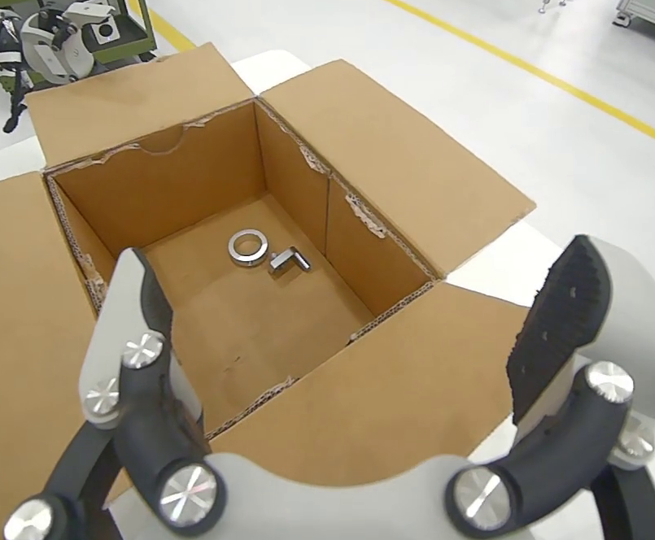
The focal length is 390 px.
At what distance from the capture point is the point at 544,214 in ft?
4.531

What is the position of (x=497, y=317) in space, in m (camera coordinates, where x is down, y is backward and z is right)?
(0.030, -0.241, 0.105)

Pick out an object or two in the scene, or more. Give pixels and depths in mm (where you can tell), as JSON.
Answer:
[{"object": "ring", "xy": [246, 246]}, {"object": "open box", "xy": [299, 173], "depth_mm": 430}, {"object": "small L-shaped bracket", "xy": [286, 259], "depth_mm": 475}]

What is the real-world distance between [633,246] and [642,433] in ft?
5.303

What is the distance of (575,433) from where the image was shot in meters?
0.065

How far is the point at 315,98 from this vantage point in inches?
16.64

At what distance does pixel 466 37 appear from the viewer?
214.0 cm

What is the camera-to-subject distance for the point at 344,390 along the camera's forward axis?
215 mm

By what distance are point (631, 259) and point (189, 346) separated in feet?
1.410

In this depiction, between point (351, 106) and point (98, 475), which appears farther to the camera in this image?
point (351, 106)

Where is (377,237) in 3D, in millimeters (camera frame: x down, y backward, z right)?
(-30, -367, 44)

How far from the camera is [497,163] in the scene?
1529 mm

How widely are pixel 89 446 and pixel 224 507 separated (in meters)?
0.037

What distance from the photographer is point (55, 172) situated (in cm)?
37.2

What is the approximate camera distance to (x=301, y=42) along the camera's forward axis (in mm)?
2061

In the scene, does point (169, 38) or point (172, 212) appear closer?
point (172, 212)

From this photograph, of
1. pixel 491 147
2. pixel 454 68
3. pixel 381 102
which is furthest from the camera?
pixel 454 68
